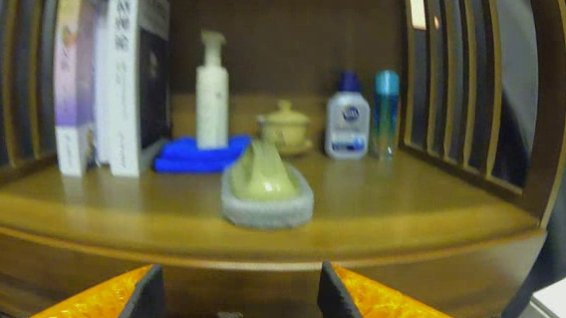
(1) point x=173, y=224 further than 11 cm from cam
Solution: yes
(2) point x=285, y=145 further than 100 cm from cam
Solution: no
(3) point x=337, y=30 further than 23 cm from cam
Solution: yes
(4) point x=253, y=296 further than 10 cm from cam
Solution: yes
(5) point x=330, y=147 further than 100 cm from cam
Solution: no
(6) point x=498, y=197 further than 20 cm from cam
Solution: yes
